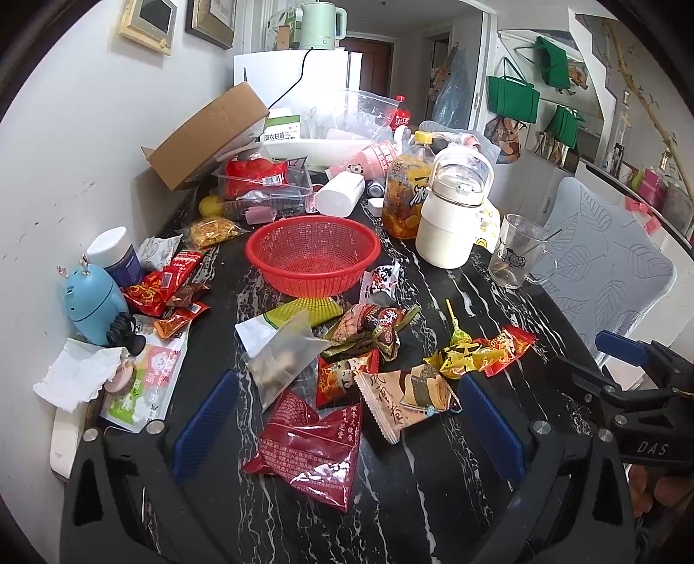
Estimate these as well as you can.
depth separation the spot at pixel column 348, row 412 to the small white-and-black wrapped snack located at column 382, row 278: 14.2 cm
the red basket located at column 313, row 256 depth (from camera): 42.1 cm
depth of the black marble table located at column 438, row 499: 17.3 cm
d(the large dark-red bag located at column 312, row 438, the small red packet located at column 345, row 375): 6.7 cm
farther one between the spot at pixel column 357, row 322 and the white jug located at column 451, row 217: The white jug located at column 451, row 217
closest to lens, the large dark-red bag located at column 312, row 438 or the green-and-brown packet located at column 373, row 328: The large dark-red bag
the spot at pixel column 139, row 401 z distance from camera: 20.9 cm
